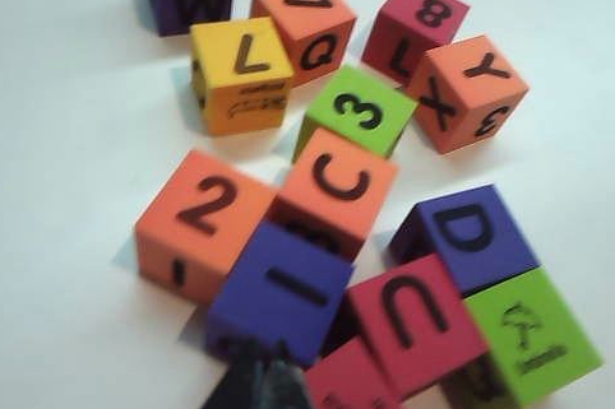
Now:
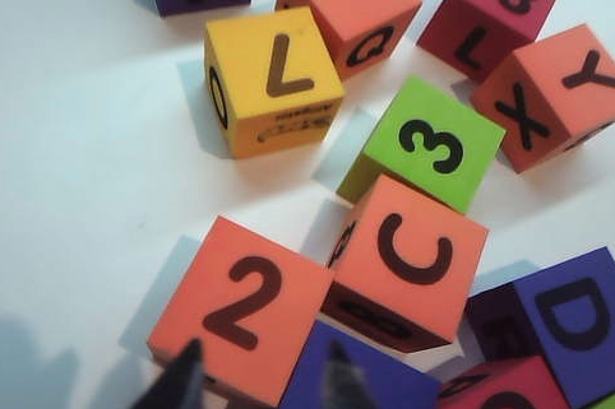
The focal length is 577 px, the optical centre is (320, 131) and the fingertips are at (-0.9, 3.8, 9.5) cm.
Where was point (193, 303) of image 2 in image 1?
[168, 205]
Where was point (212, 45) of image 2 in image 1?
[194, 41]
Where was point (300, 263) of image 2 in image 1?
[252, 182]
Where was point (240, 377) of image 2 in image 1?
[201, 251]
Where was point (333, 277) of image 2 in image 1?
[277, 192]
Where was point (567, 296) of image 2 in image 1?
[459, 215]
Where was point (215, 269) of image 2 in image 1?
[186, 183]
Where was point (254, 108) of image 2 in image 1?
[224, 81]
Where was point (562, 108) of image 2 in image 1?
[462, 91]
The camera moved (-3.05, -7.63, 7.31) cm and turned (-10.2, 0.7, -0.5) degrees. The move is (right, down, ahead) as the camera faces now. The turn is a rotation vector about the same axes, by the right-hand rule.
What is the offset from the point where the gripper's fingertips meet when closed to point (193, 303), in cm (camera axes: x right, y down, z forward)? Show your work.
Match in image 1: (168, 205)
Lens distortion: small
Without the rotation = (168, 205) rotated by (10.2, -0.7, 0.5) degrees = (161, 101)
Parallax in y = 101 - 303 = -202 px
Pixels from centre = 101 - 131 = -30 px
Depth = (focal length * move down - pixels from centre * move ahead) / parallax = (577 * (-7.63) - (-30) * 7.31) / (-202) = (-4402.51 - (-219.3)) / (-202) = -4183.21 / (-202) = 20.7 cm
Right of the camera = (x - centre x) * depth / focal length = (193 - 320) * 20.7 / 577 = -4.6 cm
Down from the camera = (y - centre y) * depth / focal length = (303 - 131) * 20.7 / 577 = 6.2 cm
Offset = (right, down, depth) - fingertips = (-4.6, 6.2, 20.7) - (-0.9, 3.8, 9.5) = (-3.7, 2.4, 11.2) cm
Between the fingers? no
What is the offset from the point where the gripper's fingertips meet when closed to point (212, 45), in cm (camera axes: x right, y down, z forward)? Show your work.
Match in image 1: (194, 41)
Lens distortion: small
Without the rotation = (194, 41) rotated by (10.2, -0.7, 0.5) degrees = (182, -70)
Parallax in y = -70 - 45 = -115 px
Pixels from centre = -70 - 131 = -201 px
Depth = (focal length * move down - pixels from centre * move ahead) / parallax = (577 * (-7.63) - (-201) * 7.31) / (-115) = (-4402.51 - (-1469.31)) / (-115) = -2933.2 / (-115) = 25.5 cm
Right of the camera = (x - centre x) * depth / focal length = (212 - 320) * 25.5 / 577 = -4.8 cm
Down from the camera = (y - centre y) * depth / focal length = (45 - 131) * 25.5 / 577 = -3.8 cm
Offset = (right, down, depth) - fingertips = (-4.8, -3.8, 25.5) - (-0.9, 3.8, 9.5) = (-3.9, -7.6, 16.0) cm
Between the fingers? no
